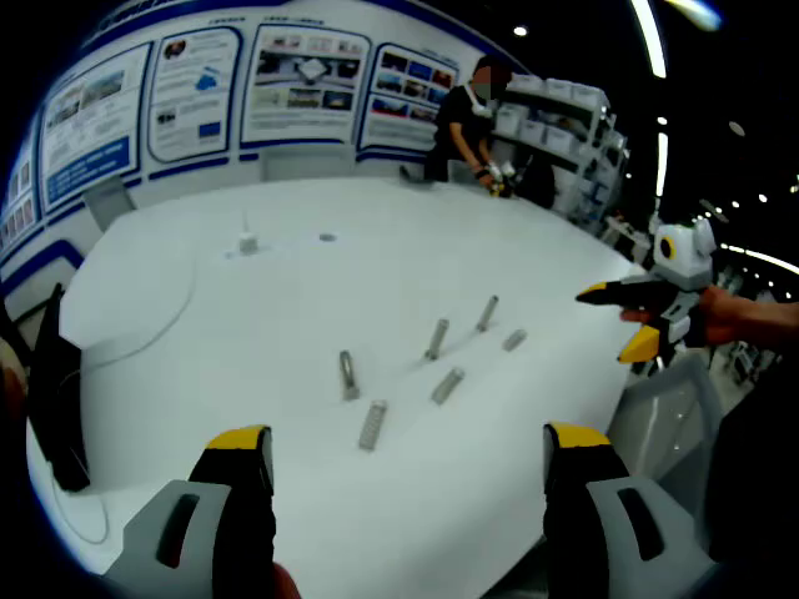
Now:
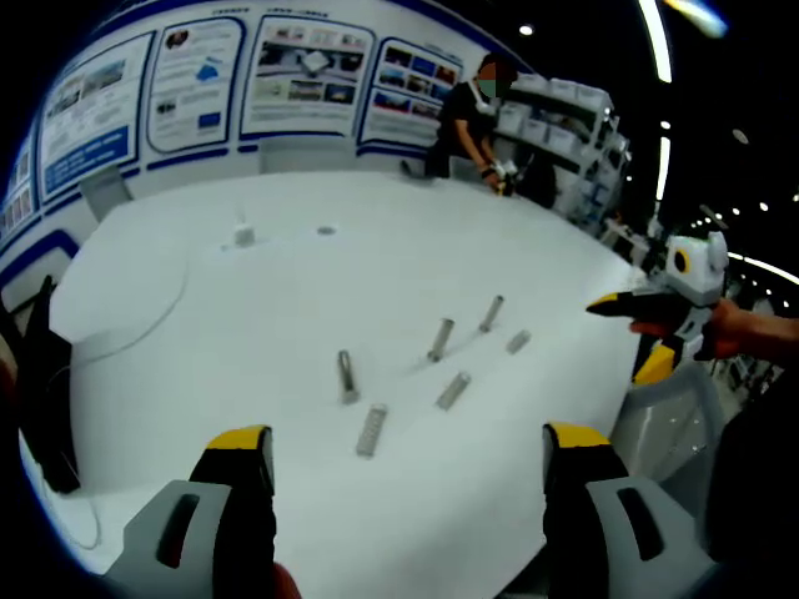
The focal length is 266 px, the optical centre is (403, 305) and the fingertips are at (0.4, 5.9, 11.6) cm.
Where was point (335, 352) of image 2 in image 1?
[336, 353]
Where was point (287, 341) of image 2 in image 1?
[290, 343]
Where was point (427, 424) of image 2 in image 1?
[427, 421]
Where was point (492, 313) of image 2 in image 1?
[488, 313]
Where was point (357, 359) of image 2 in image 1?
[358, 358]
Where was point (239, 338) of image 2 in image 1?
[244, 341]
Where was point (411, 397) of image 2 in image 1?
[410, 394]
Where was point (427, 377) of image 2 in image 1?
[425, 375]
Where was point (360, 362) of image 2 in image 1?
[360, 362]
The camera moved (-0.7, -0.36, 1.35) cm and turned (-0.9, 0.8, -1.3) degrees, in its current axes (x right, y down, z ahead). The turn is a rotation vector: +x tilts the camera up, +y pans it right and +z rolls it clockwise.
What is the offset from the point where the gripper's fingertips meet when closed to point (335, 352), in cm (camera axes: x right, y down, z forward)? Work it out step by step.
Match in image 1: (336, 353)
Lens distortion: small
Without the rotation = (336, 353) rotated by (0.9, -0.8, 1.3) degrees = (331, 347)
Shift in y = 347 − 352 = -5 px, too small to triangulate
Depth ≈ 28.4 cm
Right of the camera ≈ -7.6 cm
Down from the camera ≈ 5.2 cm
Offset = (right, down, depth) − fingertips = (-7.6, 5.2, 28.4) − (0.4, 5.9, 11.6) = (-8.0, -0.7, 16.8) cm
Between the fingers? no
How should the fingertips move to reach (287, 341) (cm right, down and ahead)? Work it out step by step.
Match in image 1: (290, 343)
Lens distortion: small
Without the rotation = (290, 343) rotated by (0.9, -0.8, 1.3) degrees = (285, 336)
Shift in y = 336 − 341 = -5 px, too small to triangulate
Depth ≈ 27.9 cm
Right of the camera ≈ -13.1 cm
Down from the camera ≈ 4.1 cm
Offset = (right, down, depth) − fingertips = (-13.1, 4.1, 27.9) − (0.4, 5.9, 11.6) = (-13.5, -1.8, 16.3) cm
Between the fingers? no
